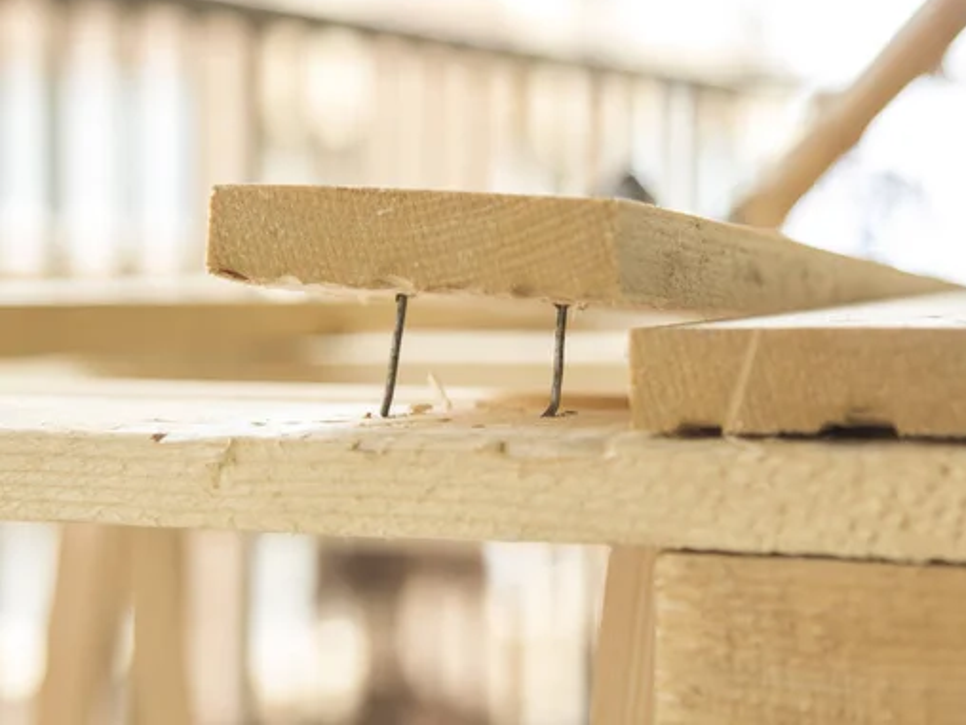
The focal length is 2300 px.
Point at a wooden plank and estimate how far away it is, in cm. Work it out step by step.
Pixel: (527, 250)
Edge pixels: (213, 227), (944, 284)
Size in the image = √((944 - 213)² + (284 - 227)²) = 733 px
Real size ≈ 17.5 cm
Depth = focal length · real size / size in the image = 2300 · 17.5 / 733 = 54.9 cm
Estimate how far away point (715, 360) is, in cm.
52.5
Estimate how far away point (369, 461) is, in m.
0.534
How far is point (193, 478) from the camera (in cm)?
54.9
